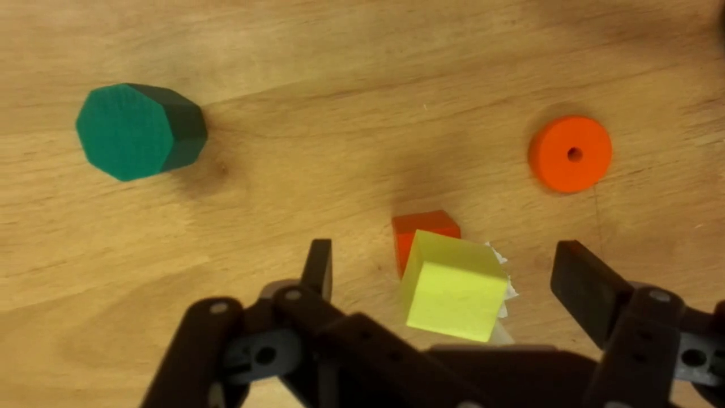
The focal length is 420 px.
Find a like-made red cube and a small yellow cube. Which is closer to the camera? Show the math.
Like-made red cube: at (408, 236), depth ≈ 18.3 cm
Small yellow cube: at (456, 288), depth ≈ 15.3 cm
Comparison: 15.3 < 18.3
Closer: small yellow cube
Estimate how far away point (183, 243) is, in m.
0.214
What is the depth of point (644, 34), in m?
0.198
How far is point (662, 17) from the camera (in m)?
0.196
